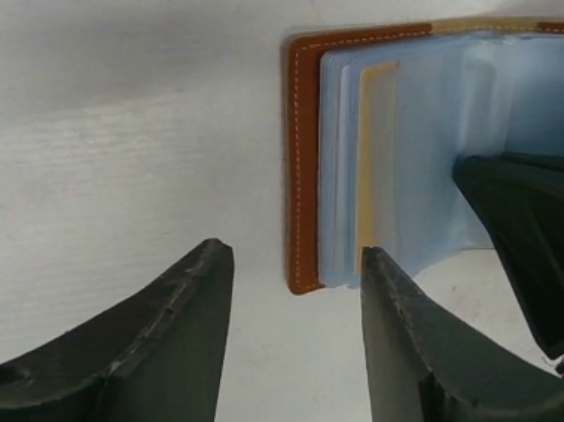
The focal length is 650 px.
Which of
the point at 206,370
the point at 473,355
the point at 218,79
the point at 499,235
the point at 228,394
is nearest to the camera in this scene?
the point at 473,355

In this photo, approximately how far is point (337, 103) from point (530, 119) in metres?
0.083

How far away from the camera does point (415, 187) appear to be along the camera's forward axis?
25.0cm

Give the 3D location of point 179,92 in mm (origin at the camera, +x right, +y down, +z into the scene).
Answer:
(-34, -39, 214)

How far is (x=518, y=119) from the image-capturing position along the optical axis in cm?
25.0

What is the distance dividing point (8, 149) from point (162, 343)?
13.9cm

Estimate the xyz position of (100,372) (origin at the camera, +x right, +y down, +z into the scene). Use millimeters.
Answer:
(-21, 19, 77)

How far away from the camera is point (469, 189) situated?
9.74 inches

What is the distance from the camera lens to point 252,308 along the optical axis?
0.266 m

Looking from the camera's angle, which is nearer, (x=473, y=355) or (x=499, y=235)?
(x=473, y=355)

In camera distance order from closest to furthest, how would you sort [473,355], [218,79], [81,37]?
[473,355] < [81,37] < [218,79]

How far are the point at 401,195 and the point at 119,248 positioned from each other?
107 mm

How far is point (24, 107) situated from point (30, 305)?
7.3 cm

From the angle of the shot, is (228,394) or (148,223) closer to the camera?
(148,223)

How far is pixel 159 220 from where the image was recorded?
0.234m

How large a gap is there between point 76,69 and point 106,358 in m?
0.139

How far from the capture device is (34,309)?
0.234 meters

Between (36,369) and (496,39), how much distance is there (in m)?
0.210

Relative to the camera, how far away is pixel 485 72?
0.782 feet

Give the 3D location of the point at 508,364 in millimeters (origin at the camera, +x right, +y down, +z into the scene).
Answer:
(28, 19, 79)

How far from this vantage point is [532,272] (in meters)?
0.231

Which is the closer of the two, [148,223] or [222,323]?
[222,323]

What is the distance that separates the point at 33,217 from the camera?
0.218 m
